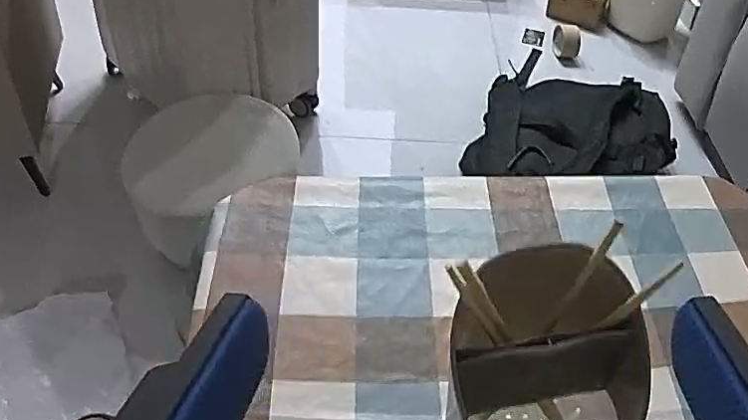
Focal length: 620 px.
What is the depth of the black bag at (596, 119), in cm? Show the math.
True size ~ 36.9 cm
Endpoints: (483, 118), (669, 121)
Size in pixels = sqrt((669 - 483)**2 + (121 - 118)**2) = 186 px
Distance from the camera = focal length * true size / size in pixels = 620 * 36.9 / 186 = 123.0 cm
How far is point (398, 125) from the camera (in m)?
1.264
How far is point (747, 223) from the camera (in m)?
0.628
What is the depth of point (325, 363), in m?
0.447
